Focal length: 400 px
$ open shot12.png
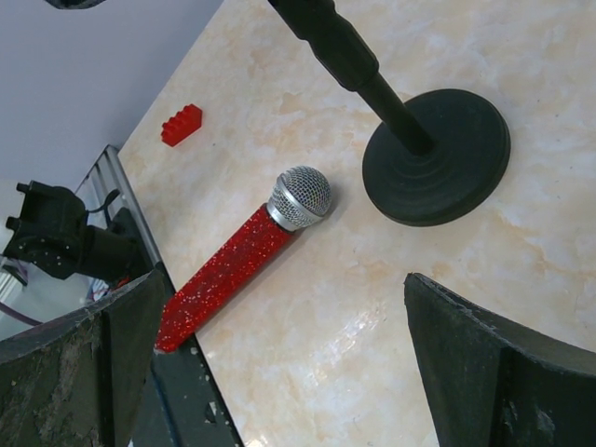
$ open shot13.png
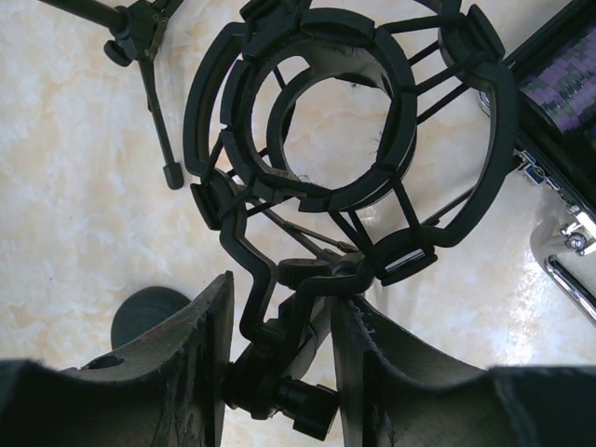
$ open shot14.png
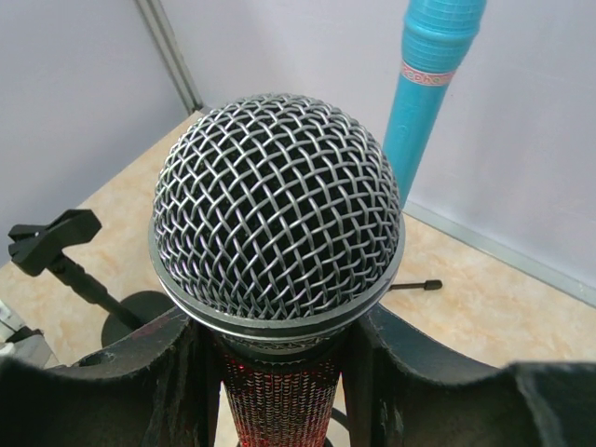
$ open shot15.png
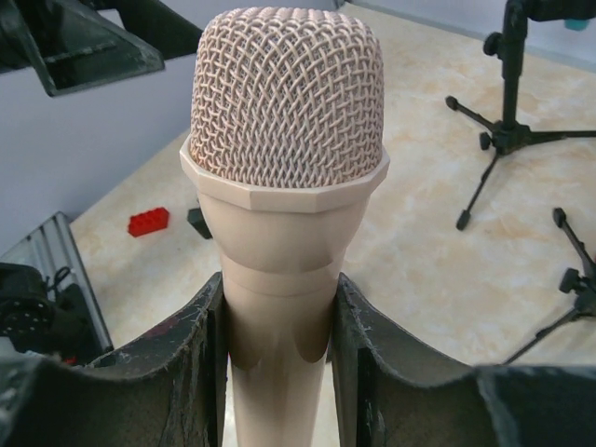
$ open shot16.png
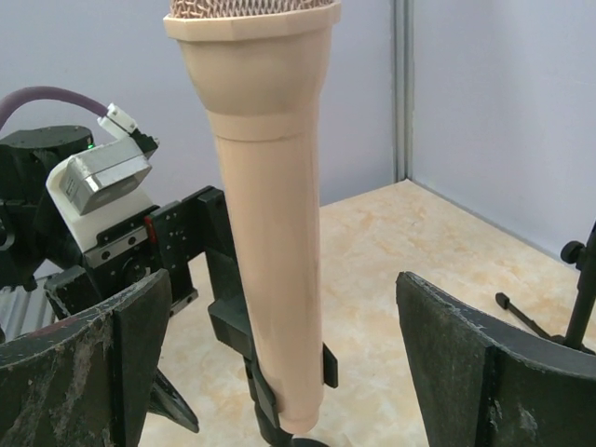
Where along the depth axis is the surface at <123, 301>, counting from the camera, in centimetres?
Roughly 11.1cm from the viewpoint.
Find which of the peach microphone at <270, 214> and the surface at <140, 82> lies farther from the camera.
Farther: the surface at <140, 82>
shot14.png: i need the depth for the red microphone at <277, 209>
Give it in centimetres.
I'd estimate 7.3cm.
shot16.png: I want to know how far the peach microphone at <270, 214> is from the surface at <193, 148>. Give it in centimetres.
It comes to 62.0cm.
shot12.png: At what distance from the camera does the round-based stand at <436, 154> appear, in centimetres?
The depth is 28.9cm.
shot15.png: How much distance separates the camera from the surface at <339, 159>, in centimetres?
8.9cm from the camera.
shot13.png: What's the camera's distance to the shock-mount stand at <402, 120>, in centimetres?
Roughly 11.5cm.
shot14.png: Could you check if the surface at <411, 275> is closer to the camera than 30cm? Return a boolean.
False
